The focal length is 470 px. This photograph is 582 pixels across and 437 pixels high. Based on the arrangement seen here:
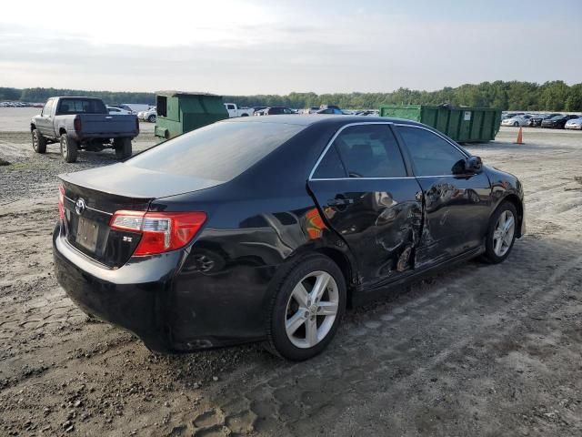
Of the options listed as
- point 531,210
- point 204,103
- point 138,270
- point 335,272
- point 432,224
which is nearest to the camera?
point 138,270

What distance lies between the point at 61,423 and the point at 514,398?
259 cm

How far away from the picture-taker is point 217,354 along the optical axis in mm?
3234

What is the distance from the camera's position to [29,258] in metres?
4.98

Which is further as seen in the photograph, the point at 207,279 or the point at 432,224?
the point at 432,224

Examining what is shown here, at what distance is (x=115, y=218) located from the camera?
8.73 ft

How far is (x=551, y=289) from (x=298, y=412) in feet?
10.2

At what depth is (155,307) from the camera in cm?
251

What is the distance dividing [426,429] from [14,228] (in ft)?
19.0

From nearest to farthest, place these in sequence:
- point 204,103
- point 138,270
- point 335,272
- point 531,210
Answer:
1. point 138,270
2. point 335,272
3. point 531,210
4. point 204,103

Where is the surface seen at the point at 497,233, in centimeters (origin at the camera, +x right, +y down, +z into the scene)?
(224, 16, 508)

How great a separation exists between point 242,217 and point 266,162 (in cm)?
48

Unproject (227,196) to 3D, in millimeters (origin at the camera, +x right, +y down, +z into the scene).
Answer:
(-364, -128, 2697)

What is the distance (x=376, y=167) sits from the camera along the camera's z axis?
11.9ft

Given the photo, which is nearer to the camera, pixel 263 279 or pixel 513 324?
pixel 263 279

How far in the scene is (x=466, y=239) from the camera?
4.56 meters

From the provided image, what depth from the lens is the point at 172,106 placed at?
53.0 feet

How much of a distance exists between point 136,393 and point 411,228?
2358mm

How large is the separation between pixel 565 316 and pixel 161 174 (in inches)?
135

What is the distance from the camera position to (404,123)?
410cm

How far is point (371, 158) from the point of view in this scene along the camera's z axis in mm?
3650

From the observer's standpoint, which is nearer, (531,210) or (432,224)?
(432,224)

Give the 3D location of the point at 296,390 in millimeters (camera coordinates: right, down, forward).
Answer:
(36, 1045, 2854)
